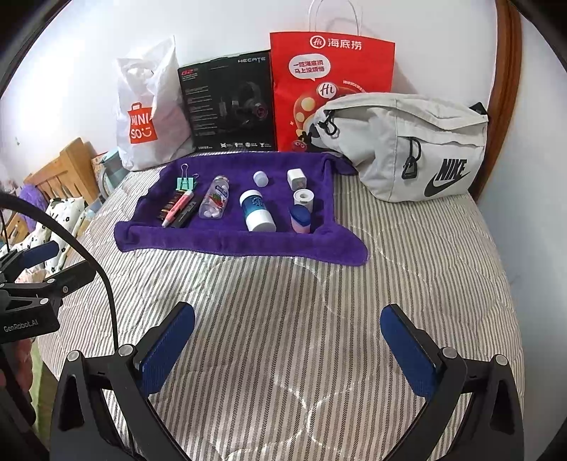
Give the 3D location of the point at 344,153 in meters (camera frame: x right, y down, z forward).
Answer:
(0.091, -0.140, 0.323)

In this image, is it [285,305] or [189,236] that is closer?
[285,305]

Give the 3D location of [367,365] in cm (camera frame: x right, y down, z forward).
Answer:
(8.6, 13.3, 19.6)

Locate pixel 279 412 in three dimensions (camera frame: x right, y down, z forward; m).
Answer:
(-0.009, 0.173, 0.170)

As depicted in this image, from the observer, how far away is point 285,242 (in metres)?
0.268

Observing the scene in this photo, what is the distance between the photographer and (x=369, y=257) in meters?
0.284

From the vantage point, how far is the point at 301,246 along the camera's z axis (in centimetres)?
26.9

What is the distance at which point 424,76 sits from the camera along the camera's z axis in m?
0.327

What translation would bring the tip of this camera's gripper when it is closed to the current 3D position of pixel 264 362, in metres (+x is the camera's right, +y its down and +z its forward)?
(-0.026, 0.092, 0.076)

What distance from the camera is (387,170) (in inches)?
11.83

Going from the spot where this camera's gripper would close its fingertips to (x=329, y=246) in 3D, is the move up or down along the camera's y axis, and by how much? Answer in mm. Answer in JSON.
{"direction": "up", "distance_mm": 30}

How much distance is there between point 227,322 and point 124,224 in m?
0.244

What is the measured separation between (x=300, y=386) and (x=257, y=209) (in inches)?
8.89

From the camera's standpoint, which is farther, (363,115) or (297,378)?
(363,115)

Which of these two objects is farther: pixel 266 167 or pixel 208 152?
pixel 208 152

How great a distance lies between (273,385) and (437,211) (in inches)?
15.27

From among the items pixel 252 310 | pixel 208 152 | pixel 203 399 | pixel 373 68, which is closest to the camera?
pixel 203 399

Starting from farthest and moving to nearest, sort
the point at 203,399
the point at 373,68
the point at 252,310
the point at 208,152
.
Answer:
the point at 208,152 > the point at 373,68 > the point at 252,310 > the point at 203,399

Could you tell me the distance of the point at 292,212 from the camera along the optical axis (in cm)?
29.2

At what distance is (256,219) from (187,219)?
5.22 inches

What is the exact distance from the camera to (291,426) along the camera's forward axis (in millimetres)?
159

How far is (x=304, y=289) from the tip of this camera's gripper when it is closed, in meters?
0.135

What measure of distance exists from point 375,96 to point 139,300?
1.460 ft

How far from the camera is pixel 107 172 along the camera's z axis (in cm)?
47.6

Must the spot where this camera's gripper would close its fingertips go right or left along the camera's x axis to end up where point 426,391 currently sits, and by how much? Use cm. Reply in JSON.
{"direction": "right", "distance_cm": 5.2}

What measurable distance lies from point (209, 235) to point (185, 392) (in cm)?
20.0

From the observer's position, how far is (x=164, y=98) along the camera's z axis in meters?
0.344
